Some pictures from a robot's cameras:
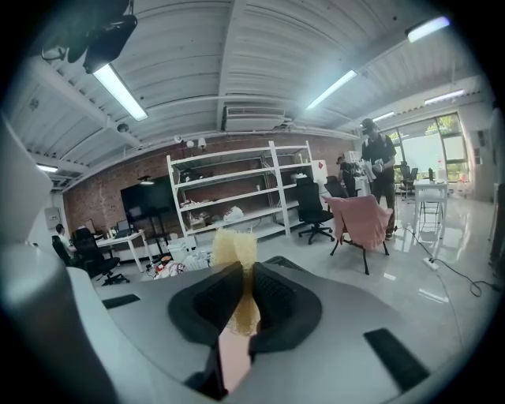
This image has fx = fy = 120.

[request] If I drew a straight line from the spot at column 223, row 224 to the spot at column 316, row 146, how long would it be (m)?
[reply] approximately 3.65m
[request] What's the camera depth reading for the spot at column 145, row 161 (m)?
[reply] approximately 2.15m
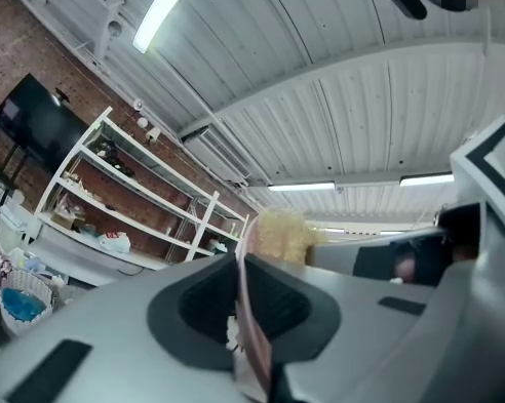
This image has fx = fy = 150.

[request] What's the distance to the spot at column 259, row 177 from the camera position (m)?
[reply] approximately 3.45m
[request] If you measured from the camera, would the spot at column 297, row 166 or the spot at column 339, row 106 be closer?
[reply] the spot at column 339, row 106
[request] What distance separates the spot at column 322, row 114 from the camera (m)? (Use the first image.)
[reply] approximately 2.58m
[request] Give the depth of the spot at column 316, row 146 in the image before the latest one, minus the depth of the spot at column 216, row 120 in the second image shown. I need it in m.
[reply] 1.45m
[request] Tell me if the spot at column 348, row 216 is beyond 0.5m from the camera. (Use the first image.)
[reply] yep
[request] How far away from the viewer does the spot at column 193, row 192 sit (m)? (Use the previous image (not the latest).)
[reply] approximately 2.49m
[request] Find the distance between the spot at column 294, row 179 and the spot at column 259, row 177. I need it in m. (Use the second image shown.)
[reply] approximately 0.79m
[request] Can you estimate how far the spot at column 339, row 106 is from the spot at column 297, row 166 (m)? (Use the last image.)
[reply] approximately 1.35m
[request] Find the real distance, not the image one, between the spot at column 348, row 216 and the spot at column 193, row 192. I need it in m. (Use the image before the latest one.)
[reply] approximately 2.73m
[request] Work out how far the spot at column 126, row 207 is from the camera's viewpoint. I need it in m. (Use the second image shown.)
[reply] approximately 1.93m
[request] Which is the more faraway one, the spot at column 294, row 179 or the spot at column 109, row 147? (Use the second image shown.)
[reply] the spot at column 294, row 179
